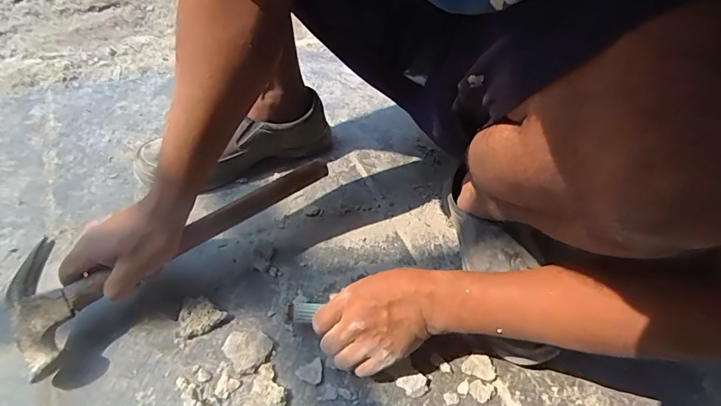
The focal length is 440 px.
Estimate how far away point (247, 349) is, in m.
0.442
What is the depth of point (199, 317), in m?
0.451
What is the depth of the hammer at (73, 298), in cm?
47.7
